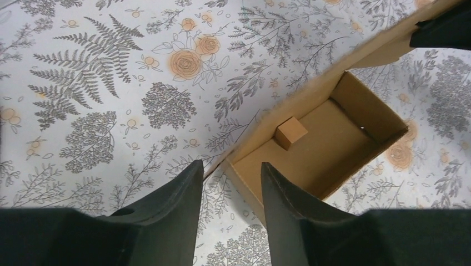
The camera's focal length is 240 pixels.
Prompt: Which image direction, left or right, takes a centred tool away from the box at (354, 127)?
Response: Left.

Prompt: Pushing the box at (354, 127) from its right side in the image, would it travel toward the middle or the edge of the photo?
Response: The middle.

